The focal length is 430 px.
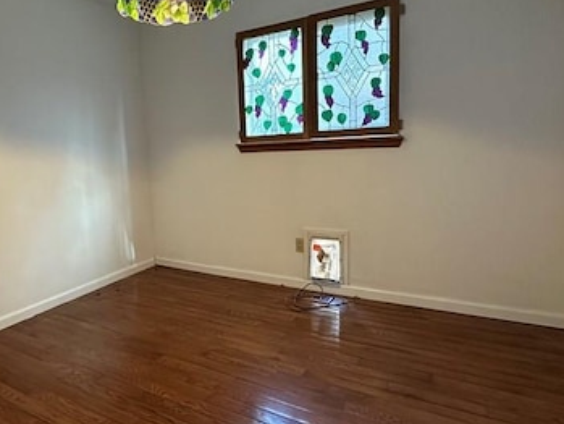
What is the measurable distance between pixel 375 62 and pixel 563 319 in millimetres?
1933

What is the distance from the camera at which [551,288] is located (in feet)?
9.80

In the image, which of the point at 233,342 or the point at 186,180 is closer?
the point at 233,342

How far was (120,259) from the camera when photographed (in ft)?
12.3

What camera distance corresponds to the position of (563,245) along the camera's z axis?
2919 millimetres

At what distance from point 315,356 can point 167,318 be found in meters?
1.07

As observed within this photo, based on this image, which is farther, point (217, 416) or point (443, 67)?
point (443, 67)

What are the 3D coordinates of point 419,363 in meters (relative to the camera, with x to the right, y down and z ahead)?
(0.68, 0.79, 2.49)

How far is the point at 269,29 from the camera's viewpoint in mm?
3336

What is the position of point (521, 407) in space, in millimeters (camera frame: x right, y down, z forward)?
(989, 841, 2156)

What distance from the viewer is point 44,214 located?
297 cm

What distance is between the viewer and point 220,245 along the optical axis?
3.84m

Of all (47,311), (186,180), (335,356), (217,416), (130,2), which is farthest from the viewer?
(186,180)

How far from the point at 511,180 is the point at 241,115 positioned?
1868mm

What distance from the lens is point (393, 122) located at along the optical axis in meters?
3.11

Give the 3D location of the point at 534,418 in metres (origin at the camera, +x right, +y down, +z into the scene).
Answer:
(1.00, 0.85, 2.08)

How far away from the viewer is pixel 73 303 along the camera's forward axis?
315cm

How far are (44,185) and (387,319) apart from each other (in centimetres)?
259

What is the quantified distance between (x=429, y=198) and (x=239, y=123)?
1.50 meters

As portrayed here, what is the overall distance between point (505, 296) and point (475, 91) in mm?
1288

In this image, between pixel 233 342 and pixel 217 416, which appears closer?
pixel 217 416

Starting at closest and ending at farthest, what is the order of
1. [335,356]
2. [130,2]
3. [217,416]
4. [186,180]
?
[130,2]
[217,416]
[335,356]
[186,180]

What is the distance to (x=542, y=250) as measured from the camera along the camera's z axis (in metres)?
2.96
